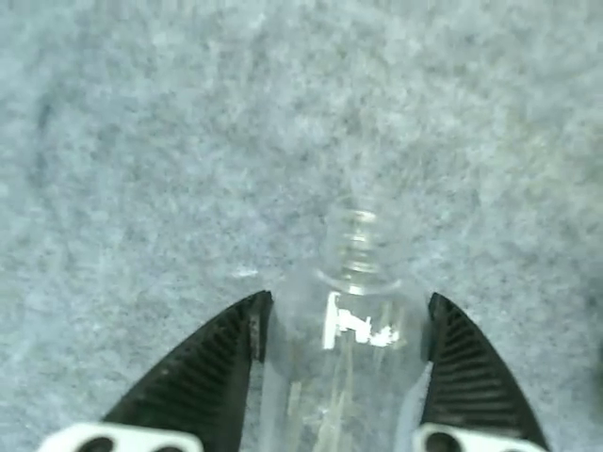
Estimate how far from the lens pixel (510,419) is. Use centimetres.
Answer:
8.0 cm.
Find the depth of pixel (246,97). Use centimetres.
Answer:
Estimated at 11.1 cm.
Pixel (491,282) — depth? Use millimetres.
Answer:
It's roughly 127 mm from the lens.
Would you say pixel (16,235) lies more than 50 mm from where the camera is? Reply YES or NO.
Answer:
YES
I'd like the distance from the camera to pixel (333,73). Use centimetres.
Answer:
It's roughly 10.8 cm from the lens.
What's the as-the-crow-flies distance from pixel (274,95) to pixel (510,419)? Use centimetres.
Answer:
~9.0 cm
